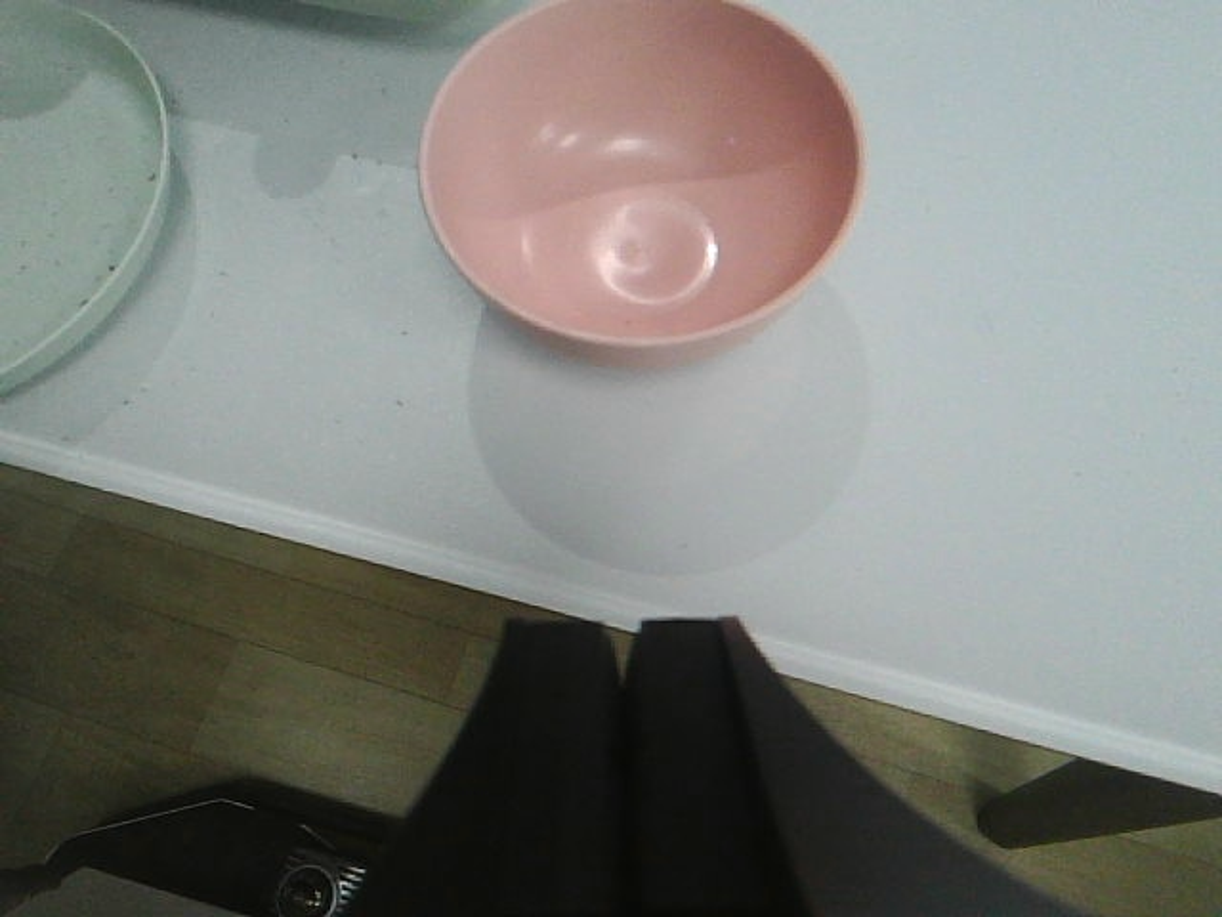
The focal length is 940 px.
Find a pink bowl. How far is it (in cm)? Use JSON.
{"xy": [642, 163], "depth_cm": 35.1}
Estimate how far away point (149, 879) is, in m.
0.844
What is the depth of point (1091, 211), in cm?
33.9
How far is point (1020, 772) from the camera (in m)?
1.001
